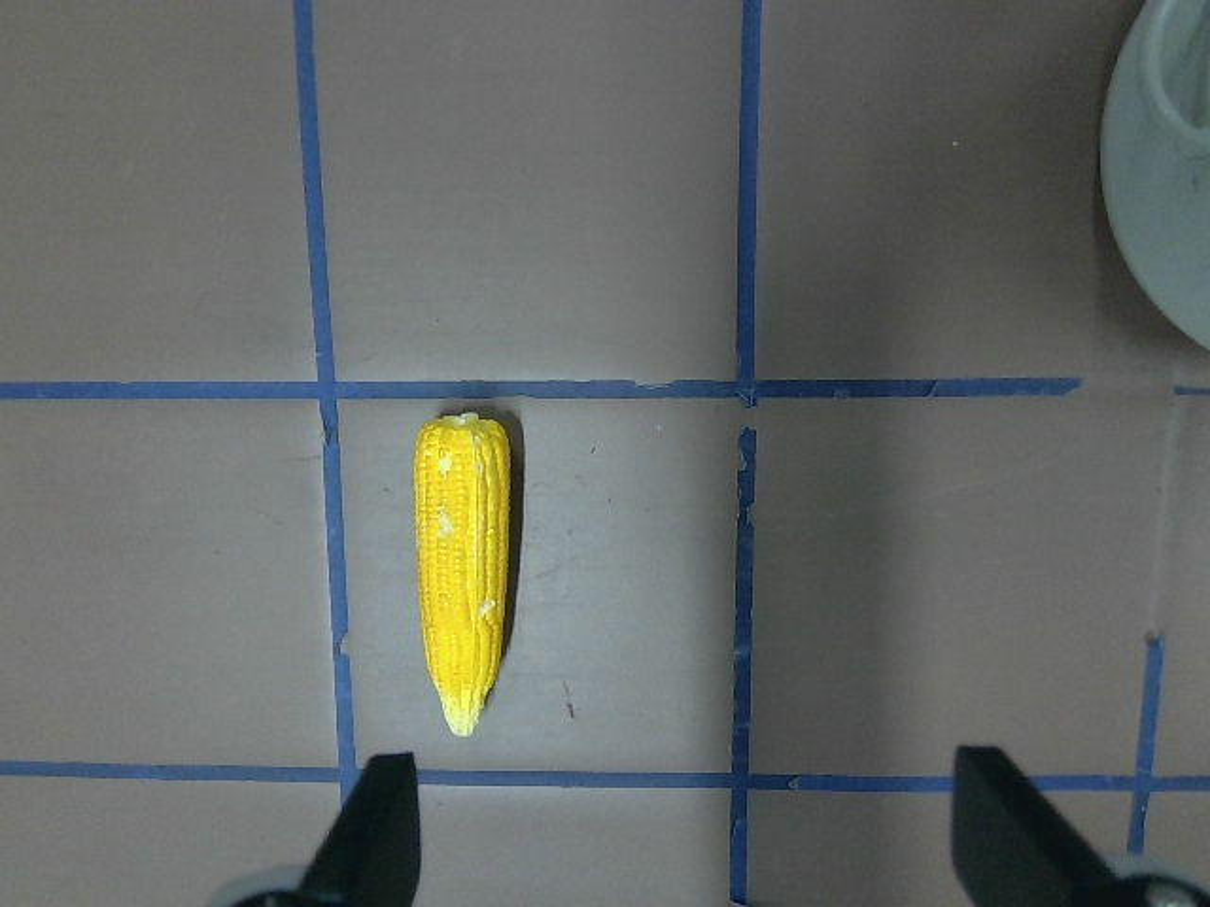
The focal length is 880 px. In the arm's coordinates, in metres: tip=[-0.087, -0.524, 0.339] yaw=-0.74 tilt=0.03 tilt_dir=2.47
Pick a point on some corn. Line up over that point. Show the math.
Corn: at (466, 569)
Going straight down, the gripper lands at: (653, 485)
Offset right in the image ≈ -0.102 m
Offset up in the image ≈ -0.038 m
Image right, in the arm's axes = (cos(yaw), sin(yaw)) = (cos(-0.74), sin(-0.74)) = (0.738, -0.674)
Image up, in the arm's axes = (-sin(yaw), cos(yaw)) = (0.674, 0.738)
Move = offset right × image right + offset up × image up = -0.102 × (0.738, -0.674) + (-0.038) × (0.674, 0.738) = (-0.101, 0.041) m
Target = tip + move = (-0.087, -0.524) + (-0.101, 0.041) = (-0.188, -0.483) m
Distance to move = √((-0.101)² + 0.041²) = 0.109 m
Lined up already (within 0.02 m)? 0.109 ≥ 0.02, so no
